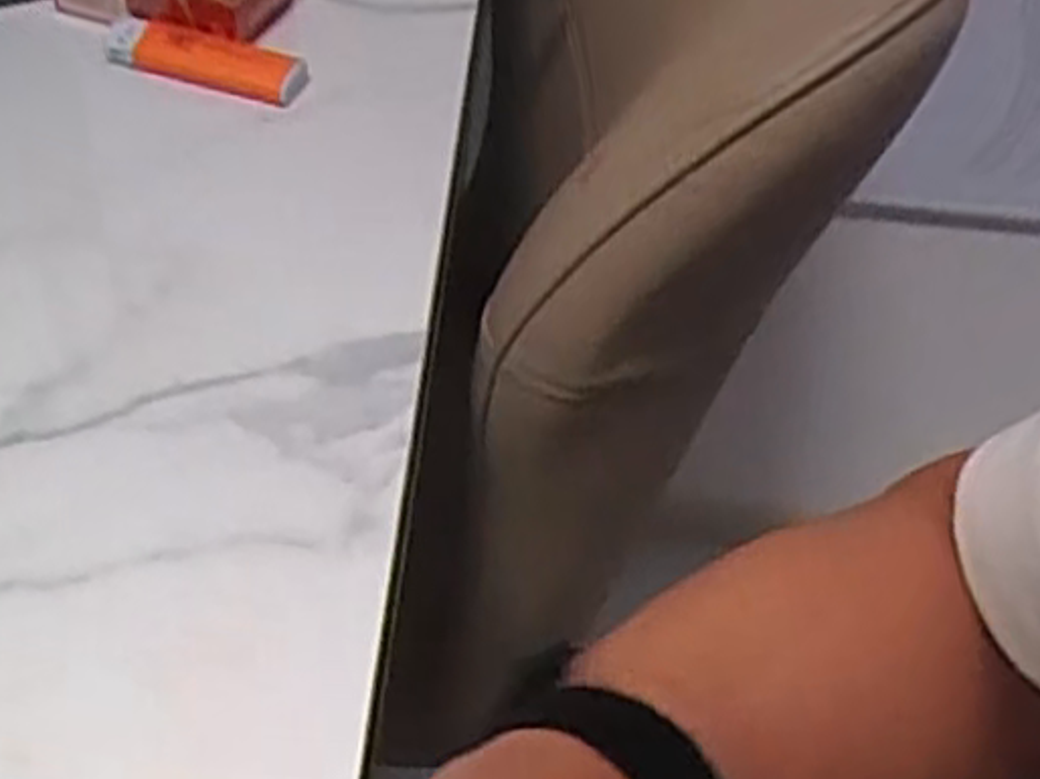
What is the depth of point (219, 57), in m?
0.521
